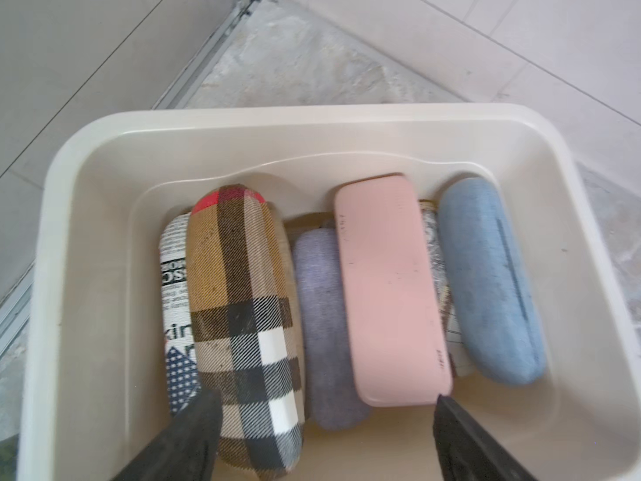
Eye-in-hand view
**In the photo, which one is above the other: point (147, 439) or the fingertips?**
The fingertips

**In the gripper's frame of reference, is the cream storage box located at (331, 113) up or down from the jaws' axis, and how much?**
Up: 2.5 inches

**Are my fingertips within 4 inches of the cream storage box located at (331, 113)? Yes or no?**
No

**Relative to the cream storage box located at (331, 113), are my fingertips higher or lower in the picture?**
Lower

